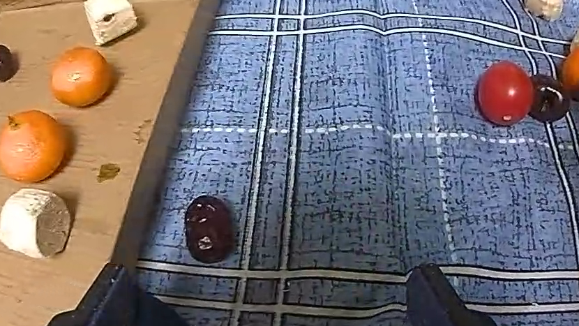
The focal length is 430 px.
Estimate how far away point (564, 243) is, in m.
0.158
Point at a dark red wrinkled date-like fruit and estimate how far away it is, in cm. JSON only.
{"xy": [210, 232], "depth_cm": 16.4}
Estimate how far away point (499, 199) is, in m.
0.173
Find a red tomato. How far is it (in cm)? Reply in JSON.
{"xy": [504, 91], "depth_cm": 18.0}
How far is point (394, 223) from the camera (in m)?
0.171
